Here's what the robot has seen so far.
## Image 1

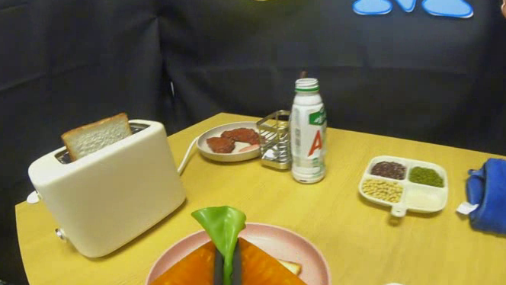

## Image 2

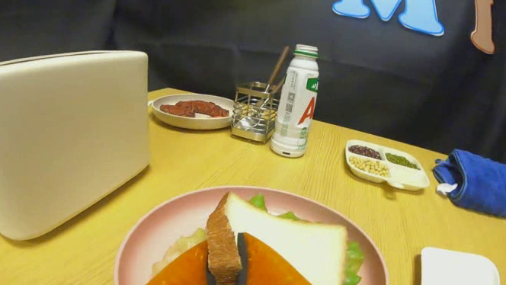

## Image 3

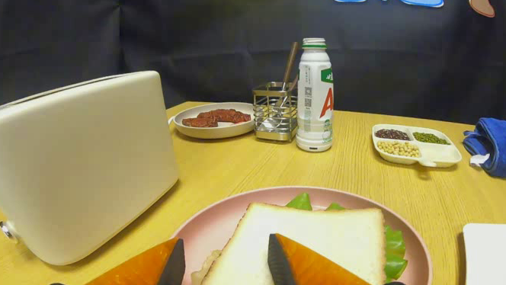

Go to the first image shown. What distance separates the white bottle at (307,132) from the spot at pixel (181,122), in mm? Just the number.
895

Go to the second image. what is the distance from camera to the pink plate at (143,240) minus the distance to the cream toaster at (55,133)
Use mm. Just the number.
27

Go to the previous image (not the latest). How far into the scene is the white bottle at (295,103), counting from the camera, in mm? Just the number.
373

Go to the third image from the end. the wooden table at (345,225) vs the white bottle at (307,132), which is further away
white bottle

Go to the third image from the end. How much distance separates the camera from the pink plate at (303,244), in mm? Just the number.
284

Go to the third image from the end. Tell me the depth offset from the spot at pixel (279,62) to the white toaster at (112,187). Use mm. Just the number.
-459

